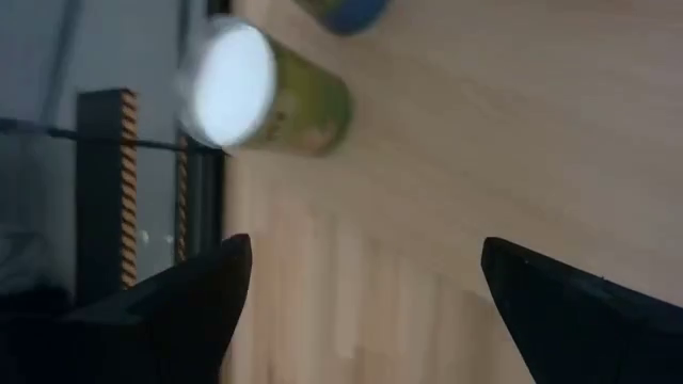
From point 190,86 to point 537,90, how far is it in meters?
0.200

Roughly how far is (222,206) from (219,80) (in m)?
0.193

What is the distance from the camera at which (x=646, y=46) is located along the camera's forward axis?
187mm

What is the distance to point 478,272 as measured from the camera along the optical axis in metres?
0.221

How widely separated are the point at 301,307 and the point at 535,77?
258 millimetres

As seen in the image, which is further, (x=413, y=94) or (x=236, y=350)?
(x=236, y=350)

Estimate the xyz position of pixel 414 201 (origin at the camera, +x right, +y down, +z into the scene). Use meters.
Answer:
(0.048, 0.004, 0.236)

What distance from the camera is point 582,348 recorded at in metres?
0.070

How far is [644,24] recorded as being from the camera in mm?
187

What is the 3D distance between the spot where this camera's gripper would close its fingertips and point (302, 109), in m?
0.112

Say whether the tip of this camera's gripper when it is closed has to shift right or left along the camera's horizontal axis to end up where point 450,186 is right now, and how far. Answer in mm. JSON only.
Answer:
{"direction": "right", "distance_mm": 60}

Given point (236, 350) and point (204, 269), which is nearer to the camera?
point (204, 269)

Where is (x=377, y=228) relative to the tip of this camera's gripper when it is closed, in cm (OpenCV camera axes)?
(1.3, 0.5, 13.7)

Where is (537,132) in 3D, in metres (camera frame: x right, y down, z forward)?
(0.117, -0.038, 0.207)

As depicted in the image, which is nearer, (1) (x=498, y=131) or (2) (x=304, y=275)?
(1) (x=498, y=131)

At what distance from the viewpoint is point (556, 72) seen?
20.3 centimetres

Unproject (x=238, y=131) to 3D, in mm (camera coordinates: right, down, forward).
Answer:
(-52, -32, 171)

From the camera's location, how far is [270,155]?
280mm

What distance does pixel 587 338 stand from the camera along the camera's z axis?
69mm

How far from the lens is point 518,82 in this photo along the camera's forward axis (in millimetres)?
211

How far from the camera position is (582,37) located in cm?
19.8

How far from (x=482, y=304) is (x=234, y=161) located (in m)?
0.256

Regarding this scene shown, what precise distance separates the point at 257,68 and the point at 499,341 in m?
0.248

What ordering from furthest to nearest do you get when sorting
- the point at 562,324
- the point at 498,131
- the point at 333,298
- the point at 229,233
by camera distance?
the point at 229,233, the point at 333,298, the point at 498,131, the point at 562,324

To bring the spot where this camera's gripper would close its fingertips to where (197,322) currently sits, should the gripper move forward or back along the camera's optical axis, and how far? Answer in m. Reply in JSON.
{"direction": "back", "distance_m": 0.037}

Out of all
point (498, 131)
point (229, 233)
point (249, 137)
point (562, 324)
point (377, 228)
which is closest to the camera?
point (562, 324)

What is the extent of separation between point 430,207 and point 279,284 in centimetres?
16.9
